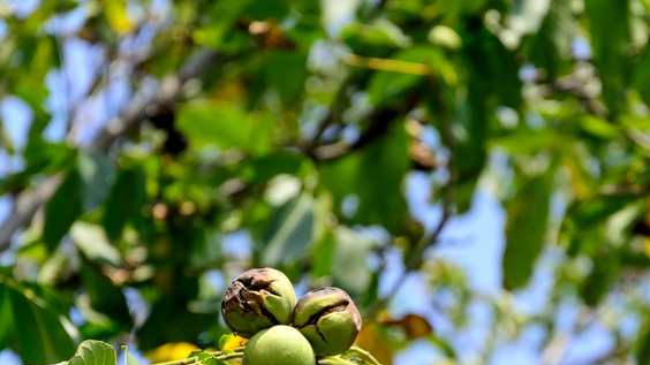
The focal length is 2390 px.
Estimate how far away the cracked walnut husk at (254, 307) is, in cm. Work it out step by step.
Endpoints: (221, 303), (296, 303)
True size: about 4.5 cm
Apparent size = 296 - 221 = 75 px
Distance from the camera = focal length * true size / apparent size = 2390 * 4.5 / 75 = 143.4 cm
